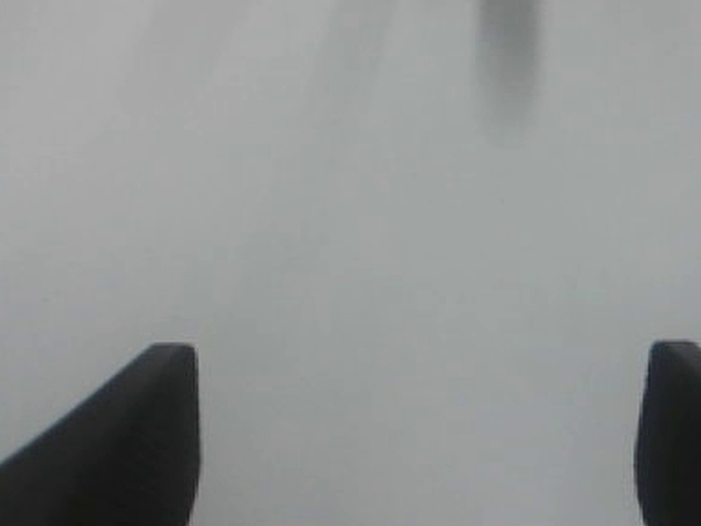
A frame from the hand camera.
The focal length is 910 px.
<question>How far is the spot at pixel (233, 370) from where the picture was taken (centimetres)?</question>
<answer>about 39.0 cm</answer>
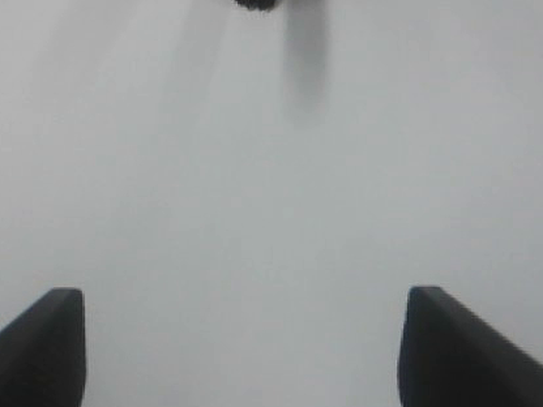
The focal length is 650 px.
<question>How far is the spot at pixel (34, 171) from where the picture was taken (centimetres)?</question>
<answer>about 42.9 cm</answer>
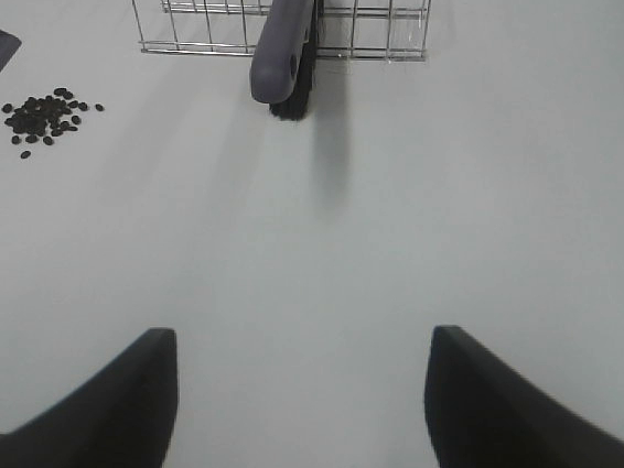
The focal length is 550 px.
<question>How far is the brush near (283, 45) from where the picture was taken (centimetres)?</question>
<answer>about 35.5 cm</answer>
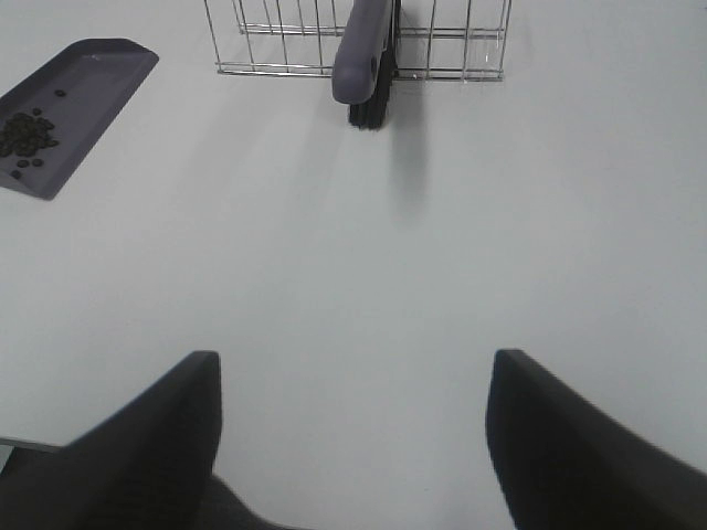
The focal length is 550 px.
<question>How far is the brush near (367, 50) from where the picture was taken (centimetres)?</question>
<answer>about 37.3 cm</answer>
